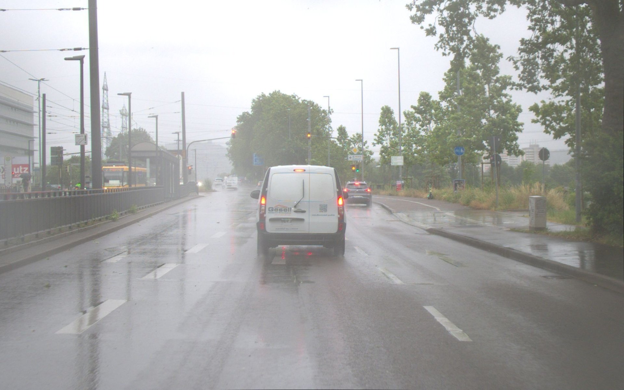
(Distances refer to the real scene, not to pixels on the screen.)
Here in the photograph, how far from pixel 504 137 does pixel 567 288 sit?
32886 millimetres

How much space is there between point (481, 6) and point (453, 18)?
973 millimetres

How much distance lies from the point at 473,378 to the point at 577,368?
984 millimetres

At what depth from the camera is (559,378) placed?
8.74 m

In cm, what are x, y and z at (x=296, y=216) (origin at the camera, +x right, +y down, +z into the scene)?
(-25, 48, 2088)

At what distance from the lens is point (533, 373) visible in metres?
8.88

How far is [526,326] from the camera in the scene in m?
11.7

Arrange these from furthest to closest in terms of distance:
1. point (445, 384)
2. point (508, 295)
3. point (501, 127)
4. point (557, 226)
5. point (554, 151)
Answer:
1. point (501, 127)
2. point (554, 151)
3. point (557, 226)
4. point (508, 295)
5. point (445, 384)

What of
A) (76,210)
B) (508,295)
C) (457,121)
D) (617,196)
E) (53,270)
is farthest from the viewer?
(457,121)

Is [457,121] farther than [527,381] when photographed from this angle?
Yes

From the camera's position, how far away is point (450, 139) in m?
70.8

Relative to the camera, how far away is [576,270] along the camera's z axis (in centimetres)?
1851

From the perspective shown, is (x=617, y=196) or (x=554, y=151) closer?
(x=617, y=196)

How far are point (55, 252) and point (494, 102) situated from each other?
131ft

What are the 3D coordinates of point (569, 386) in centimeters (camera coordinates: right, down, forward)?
(196, 147, 839)

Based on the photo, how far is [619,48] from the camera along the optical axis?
81.9 feet

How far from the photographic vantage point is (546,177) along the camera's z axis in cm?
5506

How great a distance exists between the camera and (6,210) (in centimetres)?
1933

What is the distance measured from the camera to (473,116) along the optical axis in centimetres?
5751

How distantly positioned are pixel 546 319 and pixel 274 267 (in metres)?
9.06

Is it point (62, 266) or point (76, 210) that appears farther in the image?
point (76, 210)

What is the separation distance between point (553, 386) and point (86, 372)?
3.54 meters

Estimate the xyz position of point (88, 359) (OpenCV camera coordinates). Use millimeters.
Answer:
(-1842, 1390, 9245)
